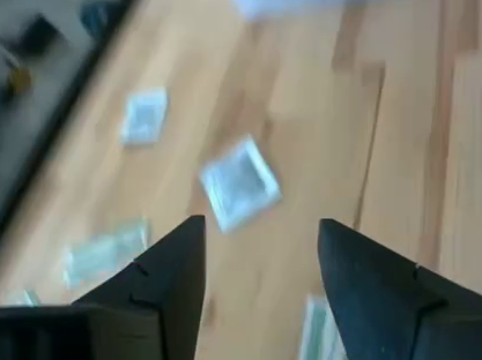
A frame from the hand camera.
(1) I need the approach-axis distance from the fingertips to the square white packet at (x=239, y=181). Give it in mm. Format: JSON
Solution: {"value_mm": 166}
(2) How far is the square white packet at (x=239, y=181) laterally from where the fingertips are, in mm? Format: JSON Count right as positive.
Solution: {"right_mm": -4}
